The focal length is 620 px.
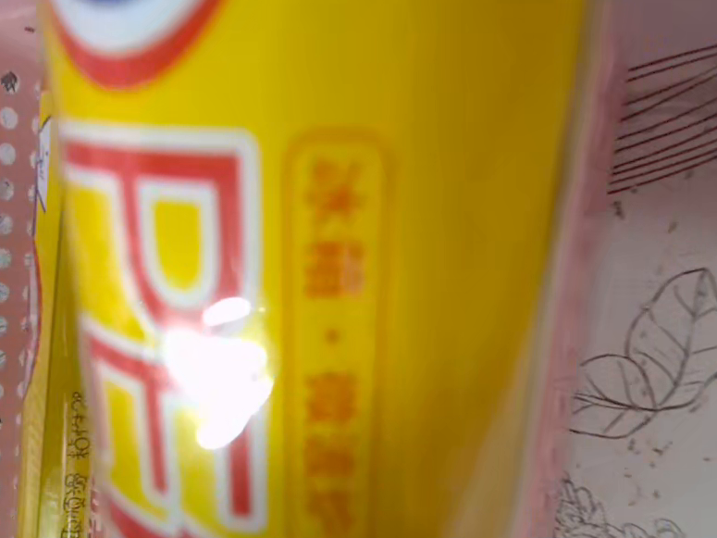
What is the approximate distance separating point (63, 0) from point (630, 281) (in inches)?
7.70

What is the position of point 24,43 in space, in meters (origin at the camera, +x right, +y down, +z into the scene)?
(-0.144, -0.088, 0.265)

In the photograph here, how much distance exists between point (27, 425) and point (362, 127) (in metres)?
0.25

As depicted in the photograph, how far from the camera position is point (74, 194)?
0.06 meters

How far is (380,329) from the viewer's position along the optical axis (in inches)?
2.02

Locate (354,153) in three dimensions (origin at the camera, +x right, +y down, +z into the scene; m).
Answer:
(-0.001, -0.008, 0.049)

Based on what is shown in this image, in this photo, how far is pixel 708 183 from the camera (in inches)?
7.97

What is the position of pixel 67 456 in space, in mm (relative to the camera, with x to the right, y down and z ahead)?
(-117, 70, 234)

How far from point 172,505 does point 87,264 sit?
0.073 ft

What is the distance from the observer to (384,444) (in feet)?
0.17

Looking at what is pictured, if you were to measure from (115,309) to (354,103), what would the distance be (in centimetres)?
2.7

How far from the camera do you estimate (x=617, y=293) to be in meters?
0.21

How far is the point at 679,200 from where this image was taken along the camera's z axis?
0.675 feet

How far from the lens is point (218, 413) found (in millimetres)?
52

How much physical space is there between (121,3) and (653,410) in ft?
0.66

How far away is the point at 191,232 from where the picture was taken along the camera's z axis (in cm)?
5.0

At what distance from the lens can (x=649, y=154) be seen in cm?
21.1
